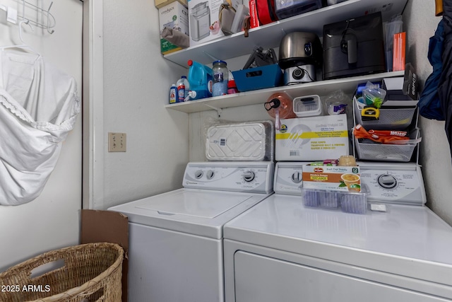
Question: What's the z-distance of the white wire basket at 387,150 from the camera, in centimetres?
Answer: 119.8cm or so.

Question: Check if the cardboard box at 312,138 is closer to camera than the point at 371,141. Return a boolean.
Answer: False

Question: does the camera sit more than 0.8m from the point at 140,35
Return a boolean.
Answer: True

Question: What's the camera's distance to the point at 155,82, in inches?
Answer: 68.4in or so.

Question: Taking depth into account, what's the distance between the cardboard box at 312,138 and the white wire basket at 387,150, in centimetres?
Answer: Straight line: 37.0cm.

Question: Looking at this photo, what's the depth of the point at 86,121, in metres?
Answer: I'd estimate 1.337m.

